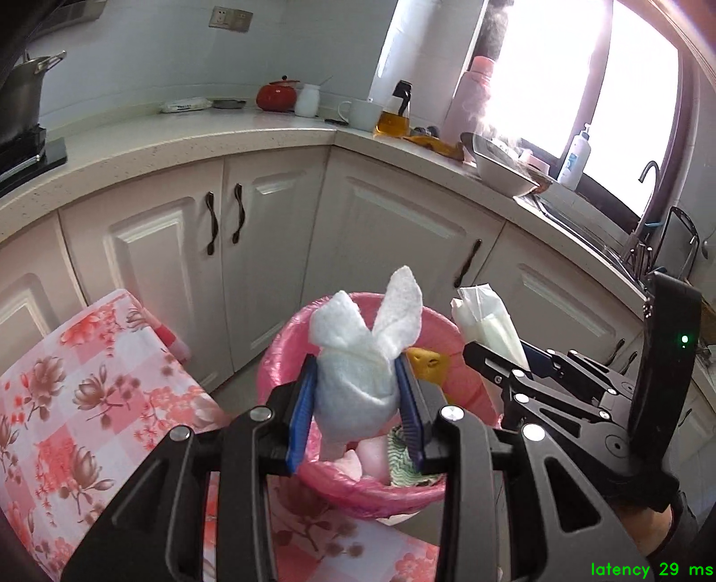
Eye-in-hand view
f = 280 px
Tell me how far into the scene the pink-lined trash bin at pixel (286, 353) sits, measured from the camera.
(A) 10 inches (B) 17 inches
A
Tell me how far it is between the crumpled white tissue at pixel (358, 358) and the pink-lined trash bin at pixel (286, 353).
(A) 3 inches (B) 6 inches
B
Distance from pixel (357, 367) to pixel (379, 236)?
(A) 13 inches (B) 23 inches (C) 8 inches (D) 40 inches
B
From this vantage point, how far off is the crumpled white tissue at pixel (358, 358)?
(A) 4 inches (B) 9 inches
A
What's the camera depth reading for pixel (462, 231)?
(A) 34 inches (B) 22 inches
B
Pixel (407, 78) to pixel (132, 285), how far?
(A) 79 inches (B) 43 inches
B
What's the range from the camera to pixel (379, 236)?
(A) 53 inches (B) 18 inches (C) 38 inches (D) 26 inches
D
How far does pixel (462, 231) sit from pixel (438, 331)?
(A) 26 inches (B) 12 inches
B
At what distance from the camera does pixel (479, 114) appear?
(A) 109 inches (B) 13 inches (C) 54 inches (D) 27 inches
D
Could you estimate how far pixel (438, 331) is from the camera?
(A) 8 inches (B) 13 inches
B
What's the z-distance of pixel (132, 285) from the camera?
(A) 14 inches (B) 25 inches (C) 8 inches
A
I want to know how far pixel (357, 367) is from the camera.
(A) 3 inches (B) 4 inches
B
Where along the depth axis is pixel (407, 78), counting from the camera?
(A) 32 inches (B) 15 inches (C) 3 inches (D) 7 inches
A
